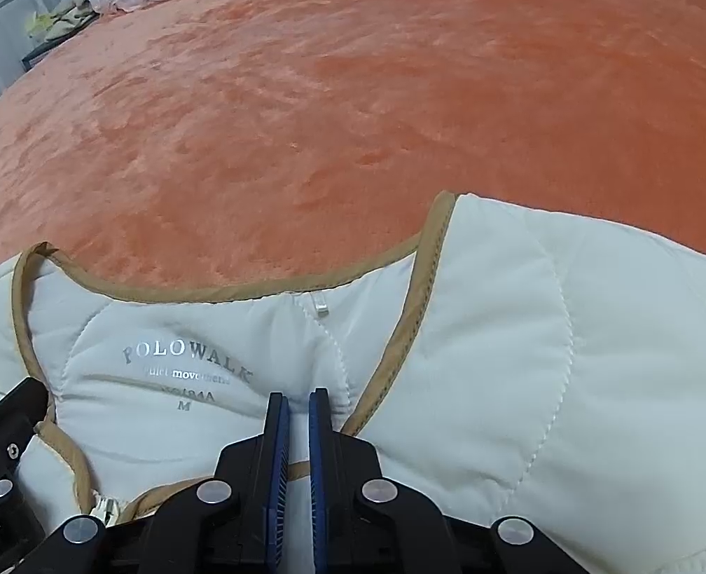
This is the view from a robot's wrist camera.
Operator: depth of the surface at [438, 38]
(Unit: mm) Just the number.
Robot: 251
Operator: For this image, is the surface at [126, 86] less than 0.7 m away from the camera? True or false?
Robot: True
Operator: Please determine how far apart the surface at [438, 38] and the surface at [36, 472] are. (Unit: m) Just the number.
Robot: 0.309
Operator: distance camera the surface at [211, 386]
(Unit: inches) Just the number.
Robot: 4.5
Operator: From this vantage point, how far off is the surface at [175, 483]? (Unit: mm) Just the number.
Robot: 94
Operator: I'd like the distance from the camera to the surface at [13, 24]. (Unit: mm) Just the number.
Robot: 992
